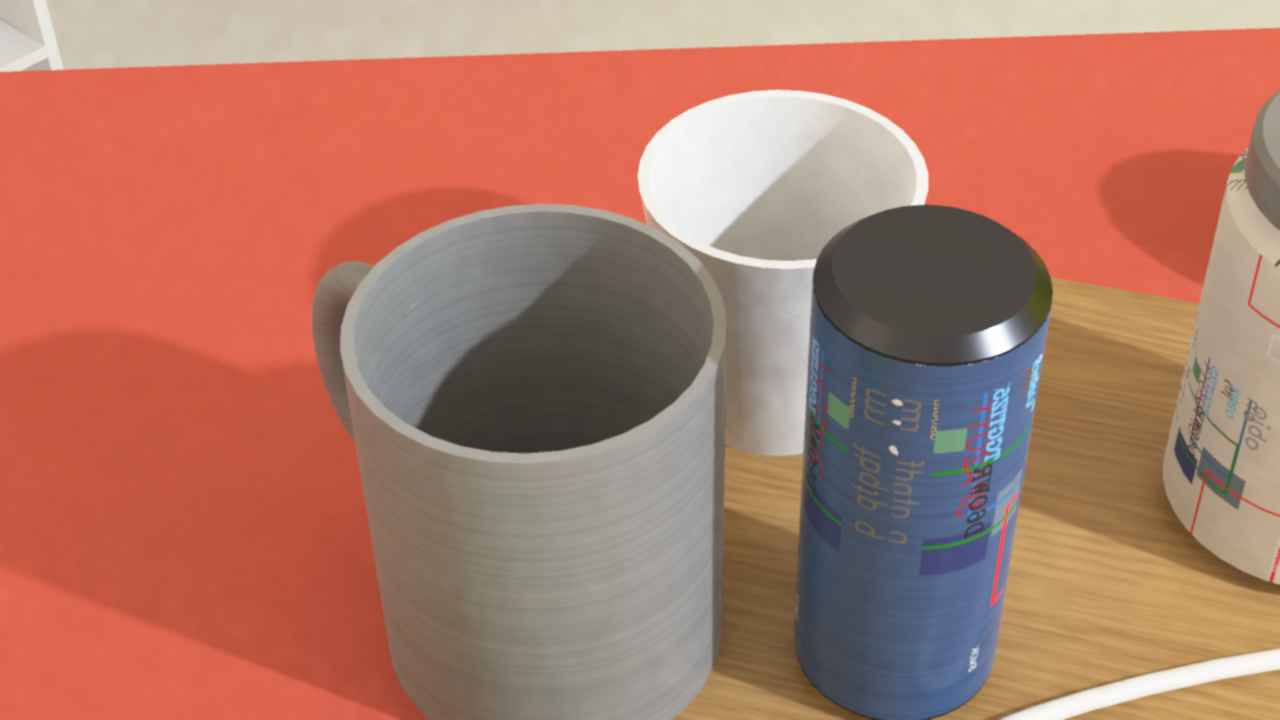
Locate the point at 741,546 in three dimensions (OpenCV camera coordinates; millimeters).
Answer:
(29, 52, 561)

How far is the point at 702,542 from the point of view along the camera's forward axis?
1.595 feet

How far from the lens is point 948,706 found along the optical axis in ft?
1.675

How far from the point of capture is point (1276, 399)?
1.648 feet

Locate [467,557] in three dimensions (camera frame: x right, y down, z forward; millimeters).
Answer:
(-40, 45, 460)

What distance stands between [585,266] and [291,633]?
0.131 m

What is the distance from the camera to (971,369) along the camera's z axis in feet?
1.401

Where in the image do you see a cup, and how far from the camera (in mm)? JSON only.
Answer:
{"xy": [775, 209], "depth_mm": 599}

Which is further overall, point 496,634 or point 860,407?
point 496,634

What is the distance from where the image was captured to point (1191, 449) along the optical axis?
54.2 cm

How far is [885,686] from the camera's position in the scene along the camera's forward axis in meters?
0.502

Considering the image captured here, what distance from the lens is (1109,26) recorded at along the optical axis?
2243 mm

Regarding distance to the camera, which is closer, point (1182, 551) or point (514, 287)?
point (514, 287)

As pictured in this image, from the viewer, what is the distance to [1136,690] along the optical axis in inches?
20.34

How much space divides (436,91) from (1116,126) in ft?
0.796

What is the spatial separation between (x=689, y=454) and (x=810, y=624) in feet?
0.241

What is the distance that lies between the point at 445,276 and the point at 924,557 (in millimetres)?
138

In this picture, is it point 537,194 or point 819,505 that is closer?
point 819,505
